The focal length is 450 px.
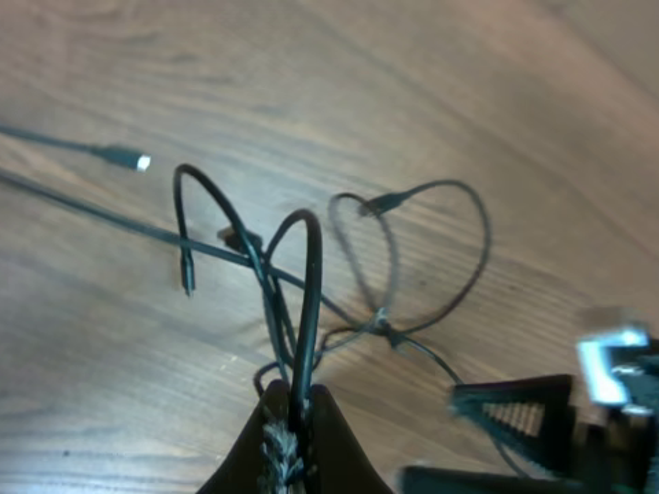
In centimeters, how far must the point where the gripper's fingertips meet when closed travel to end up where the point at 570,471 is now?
26.9

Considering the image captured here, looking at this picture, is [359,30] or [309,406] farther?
[359,30]

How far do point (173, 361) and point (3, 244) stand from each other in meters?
0.146

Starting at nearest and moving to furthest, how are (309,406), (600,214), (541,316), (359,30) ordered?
(309,406) → (359,30) → (541,316) → (600,214)

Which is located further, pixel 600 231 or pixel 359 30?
pixel 600 231

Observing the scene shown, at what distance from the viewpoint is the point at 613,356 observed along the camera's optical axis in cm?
21.0

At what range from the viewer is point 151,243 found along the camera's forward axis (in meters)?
0.333

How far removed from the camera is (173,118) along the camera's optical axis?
33.9 centimetres

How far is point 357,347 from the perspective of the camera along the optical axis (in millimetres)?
399

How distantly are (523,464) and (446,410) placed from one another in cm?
11.4

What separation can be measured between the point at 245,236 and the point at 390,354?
0.565ft

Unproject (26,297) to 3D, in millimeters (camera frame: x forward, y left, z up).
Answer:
(301, 214, -35)

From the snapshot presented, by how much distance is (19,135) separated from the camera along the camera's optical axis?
0.299 m

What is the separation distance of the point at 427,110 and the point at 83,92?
0.295 metres

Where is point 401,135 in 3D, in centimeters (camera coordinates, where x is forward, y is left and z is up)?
(41.5, -6.6, 10.3)

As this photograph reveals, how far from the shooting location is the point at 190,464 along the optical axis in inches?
13.54

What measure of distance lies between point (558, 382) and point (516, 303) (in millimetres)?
185

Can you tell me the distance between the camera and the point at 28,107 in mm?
301

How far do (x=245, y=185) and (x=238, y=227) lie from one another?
0.034 m

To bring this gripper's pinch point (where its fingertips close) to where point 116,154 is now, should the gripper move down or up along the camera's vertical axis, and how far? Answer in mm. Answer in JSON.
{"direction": "up", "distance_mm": 103}

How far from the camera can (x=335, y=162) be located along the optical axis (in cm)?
39.1

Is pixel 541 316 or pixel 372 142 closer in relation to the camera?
pixel 372 142

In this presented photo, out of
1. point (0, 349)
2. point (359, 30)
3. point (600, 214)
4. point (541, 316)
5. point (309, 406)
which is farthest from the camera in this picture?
point (600, 214)

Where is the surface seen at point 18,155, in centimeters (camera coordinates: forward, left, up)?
(29.9, 21.8, 6.4)

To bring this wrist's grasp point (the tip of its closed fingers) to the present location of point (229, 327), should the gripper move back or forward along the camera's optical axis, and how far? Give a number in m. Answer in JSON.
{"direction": "forward", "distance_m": 0.260}

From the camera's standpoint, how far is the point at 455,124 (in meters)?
0.438

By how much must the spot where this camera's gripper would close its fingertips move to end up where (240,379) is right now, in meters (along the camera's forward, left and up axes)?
(0.264, 0.066, -0.074)
